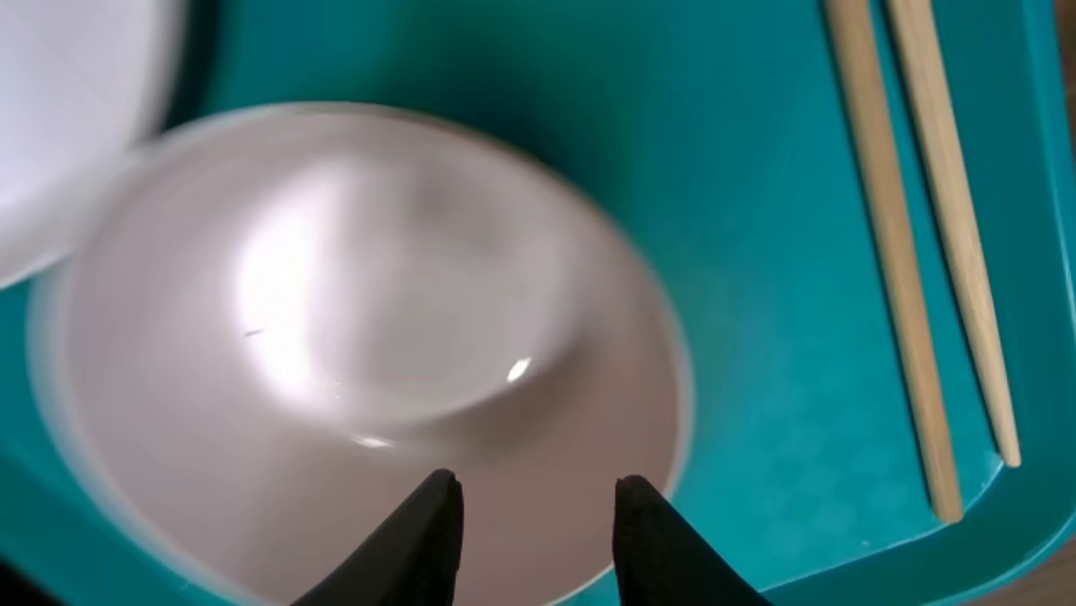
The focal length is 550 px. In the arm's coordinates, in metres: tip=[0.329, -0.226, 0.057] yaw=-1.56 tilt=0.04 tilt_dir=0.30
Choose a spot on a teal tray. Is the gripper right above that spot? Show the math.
Teal tray: pixel (669, 98)
Going straight down, the gripper lands at: (539, 343)
Gap right in the image: about 0.029 m
Gap up in the image: about 0.062 m
Image right, in the arm's axes = (cos(yaw), sin(yaw)) = (cos(-1.56), sin(-1.56)) = (0.011, -1.000)
Image up, in the arm's axes = (-sin(yaw), cos(yaw)) = (1.000, 0.011)
Move = gap right * image right + gap up * image up = 0.029 * (0.011, -1.000) + 0.062 * (1.000, 0.011) = (0.062, -0.028) m
New position = tip + move = (0.329, -0.226) + (0.062, -0.028) = (0.391, -0.254) m
Length of the move = sqrt(0.062^2 + (-0.028)^2) = 0.068 m
Lined up (within 0.02 m)? 0.068 >= 0.02, so no
